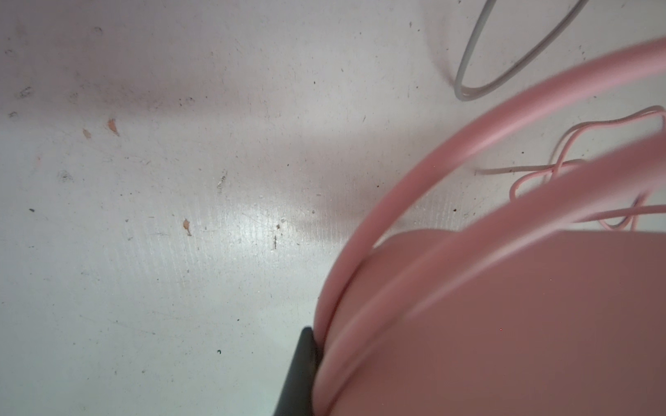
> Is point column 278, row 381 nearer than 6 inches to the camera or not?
No.
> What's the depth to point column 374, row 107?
Roughly 7.0 inches.
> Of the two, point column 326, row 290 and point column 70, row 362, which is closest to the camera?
Point column 326, row 290.
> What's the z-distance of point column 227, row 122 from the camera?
Roughly 6.0 inches.
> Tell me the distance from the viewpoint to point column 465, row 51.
Roughly 7.2 inches.
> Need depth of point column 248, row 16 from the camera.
Roughly 5.3 inches.
